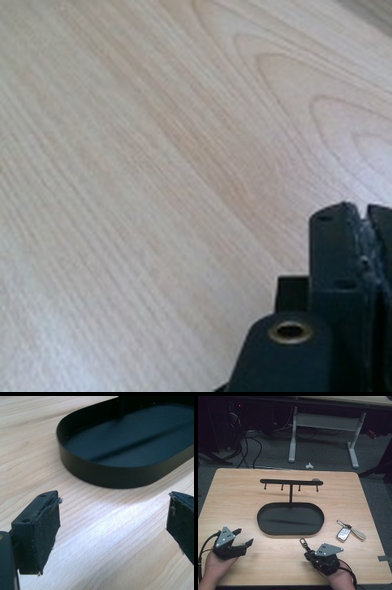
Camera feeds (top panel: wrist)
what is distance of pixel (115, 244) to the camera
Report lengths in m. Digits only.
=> 0.156
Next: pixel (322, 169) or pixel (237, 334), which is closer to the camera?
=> pixel (237, 334)
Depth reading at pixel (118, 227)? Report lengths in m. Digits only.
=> 0.159
